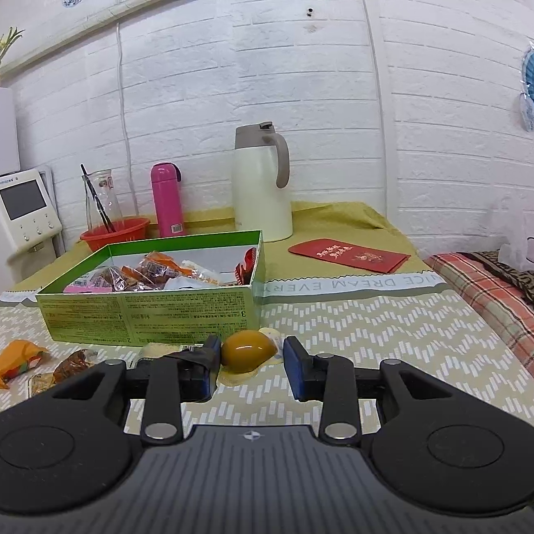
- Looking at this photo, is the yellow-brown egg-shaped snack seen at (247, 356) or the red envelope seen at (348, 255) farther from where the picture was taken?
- the red envelope
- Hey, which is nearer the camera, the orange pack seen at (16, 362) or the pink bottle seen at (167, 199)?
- the orange pack
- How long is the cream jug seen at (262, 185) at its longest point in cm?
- approximately 26.2 centimeters
